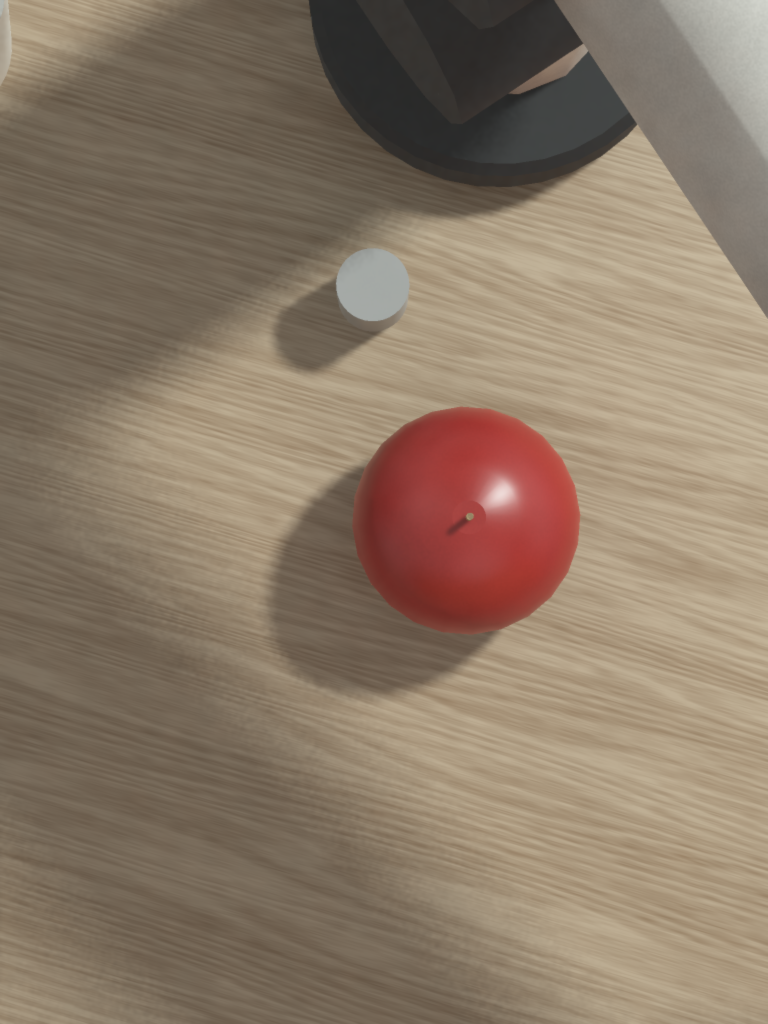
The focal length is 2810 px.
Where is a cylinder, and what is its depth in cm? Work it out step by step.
Pixel: (372, 289)
Edges: (337, 290), (408, 290)
Size in pixels = 408 - 337 = 71 px
True size ~ 2.6 cm
Depth = focal length * true size / size in pixels = 2810 * 2.6 / 71 = 102.9 cm
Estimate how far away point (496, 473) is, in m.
1.001
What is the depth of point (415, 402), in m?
1.077
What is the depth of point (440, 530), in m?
0.999
